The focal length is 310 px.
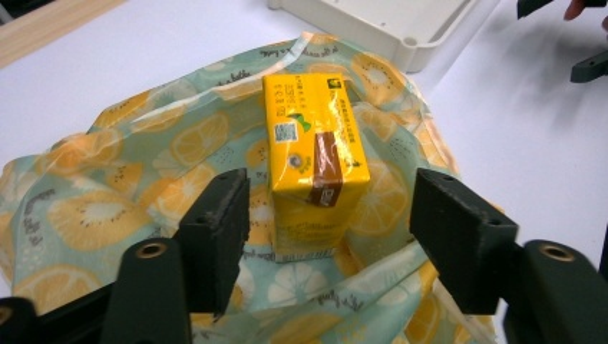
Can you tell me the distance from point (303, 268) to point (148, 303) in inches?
6.53

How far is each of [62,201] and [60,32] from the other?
0.806 feet

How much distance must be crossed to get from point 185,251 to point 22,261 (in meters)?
0.130

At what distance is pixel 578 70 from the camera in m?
0.261

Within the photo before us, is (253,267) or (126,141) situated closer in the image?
(126,141)

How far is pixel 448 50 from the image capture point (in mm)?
335

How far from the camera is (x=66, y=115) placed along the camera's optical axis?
26.1 centimetres

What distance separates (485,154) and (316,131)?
206 millimetres

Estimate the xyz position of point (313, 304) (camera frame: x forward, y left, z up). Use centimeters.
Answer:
(13.3, -0.4, -5.7)

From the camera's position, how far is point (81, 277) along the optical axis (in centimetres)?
14.4

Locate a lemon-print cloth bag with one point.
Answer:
(115, 187)

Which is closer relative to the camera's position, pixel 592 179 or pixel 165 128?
pixel 165 128

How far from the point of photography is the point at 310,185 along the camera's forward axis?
0.398 ft

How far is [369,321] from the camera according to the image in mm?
130

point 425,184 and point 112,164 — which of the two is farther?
point 112,164

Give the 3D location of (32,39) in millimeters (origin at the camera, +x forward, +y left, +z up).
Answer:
(299, 263, 128)

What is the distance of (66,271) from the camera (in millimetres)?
144

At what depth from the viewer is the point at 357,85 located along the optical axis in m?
0.225

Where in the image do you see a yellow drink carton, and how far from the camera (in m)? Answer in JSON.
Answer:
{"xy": [314, 161], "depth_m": 0.126}
